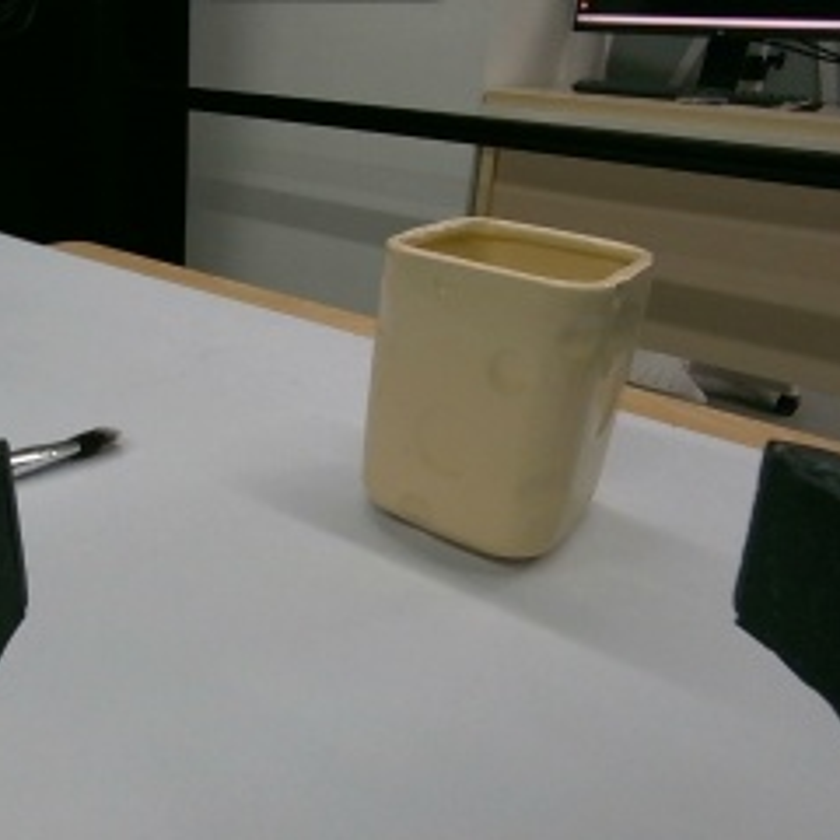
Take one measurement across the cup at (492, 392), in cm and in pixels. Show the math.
True size ≈ 13.1 cm
Endpoints: (462, 543), (526, 224)
Size in pixels = √((526 - 462)² + (543 - 224)²) = 325 px
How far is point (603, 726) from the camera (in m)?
0.213
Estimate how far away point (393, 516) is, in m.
0.306
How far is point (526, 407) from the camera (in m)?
0.247
